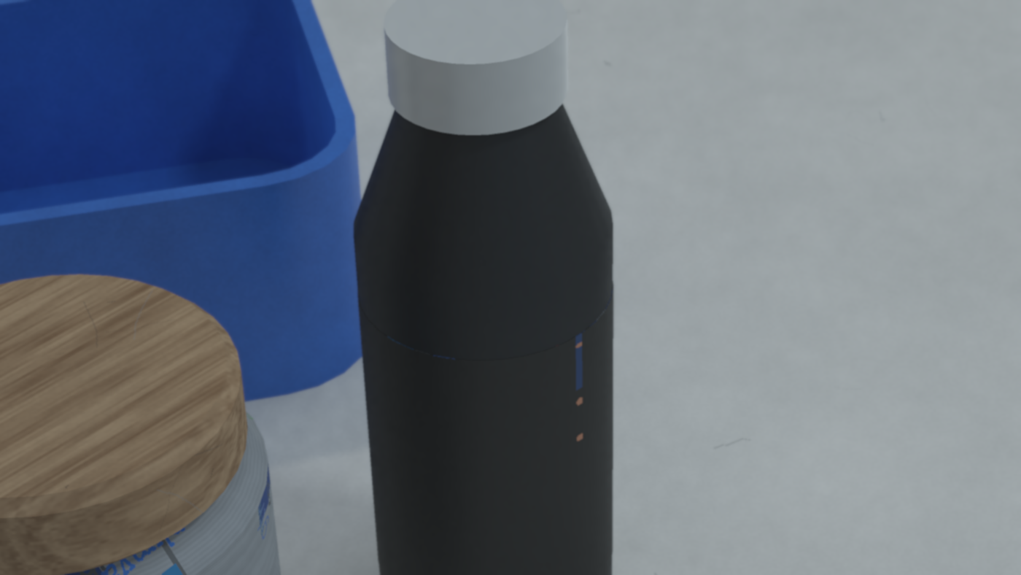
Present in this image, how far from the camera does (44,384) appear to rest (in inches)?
13.05

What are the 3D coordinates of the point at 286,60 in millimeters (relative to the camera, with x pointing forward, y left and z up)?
(548, 55, 56)

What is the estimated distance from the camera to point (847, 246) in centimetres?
53.8

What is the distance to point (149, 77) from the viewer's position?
1.818 ft

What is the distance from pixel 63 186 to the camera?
1.848ft

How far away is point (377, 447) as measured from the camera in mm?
402

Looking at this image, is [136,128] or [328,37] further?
[328,37]

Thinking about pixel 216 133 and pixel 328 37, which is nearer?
pixel 216 133

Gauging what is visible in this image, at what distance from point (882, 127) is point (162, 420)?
0.305 m

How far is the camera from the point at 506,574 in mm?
403

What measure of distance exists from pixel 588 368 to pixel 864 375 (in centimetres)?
12.8

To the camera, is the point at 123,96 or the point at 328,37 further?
the point at 328,37

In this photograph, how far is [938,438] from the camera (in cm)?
47.7

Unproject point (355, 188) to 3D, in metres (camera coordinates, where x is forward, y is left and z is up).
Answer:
(0.485, 0.034, 0.022)

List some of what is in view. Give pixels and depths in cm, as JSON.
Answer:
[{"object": "bottle", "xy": [486, 302], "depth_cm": 36.8}]

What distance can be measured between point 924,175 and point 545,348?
0.215 meters

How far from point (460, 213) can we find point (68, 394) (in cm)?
7.3

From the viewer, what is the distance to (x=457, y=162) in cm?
36.2
